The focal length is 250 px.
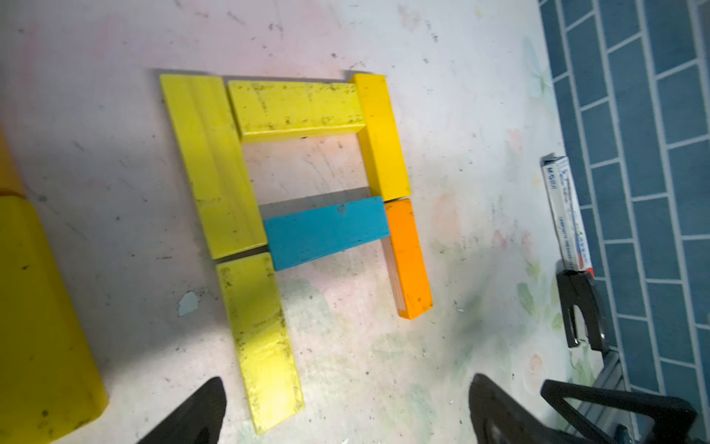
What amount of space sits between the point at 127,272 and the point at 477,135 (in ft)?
1.068

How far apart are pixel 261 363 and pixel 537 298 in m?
0.351

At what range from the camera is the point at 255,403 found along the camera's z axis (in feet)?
0.440

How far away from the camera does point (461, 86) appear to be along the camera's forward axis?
272mm

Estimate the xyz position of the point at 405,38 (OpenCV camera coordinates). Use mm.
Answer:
(55, -174, 232)

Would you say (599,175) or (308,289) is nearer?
(308,289)

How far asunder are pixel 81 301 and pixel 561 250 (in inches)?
19.91

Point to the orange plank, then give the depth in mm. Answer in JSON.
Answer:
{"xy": [409, 258], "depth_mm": 199}

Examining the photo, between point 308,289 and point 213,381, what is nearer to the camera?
point 213,381

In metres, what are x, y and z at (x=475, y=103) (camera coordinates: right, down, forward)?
(0.147, -0.143, 0.283)

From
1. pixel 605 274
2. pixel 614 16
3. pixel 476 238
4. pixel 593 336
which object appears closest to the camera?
pixel 476 238

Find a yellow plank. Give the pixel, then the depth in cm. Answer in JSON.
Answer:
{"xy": [265, 338], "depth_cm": 13.9}

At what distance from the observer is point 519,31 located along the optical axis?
35.2cm

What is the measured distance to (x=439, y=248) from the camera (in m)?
0.236

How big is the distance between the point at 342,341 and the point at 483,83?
1.030ft

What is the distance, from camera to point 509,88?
0.325 metres

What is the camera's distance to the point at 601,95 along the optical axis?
0.400 m

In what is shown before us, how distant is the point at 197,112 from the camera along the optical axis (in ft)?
0.427

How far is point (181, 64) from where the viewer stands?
13.9 centimetres
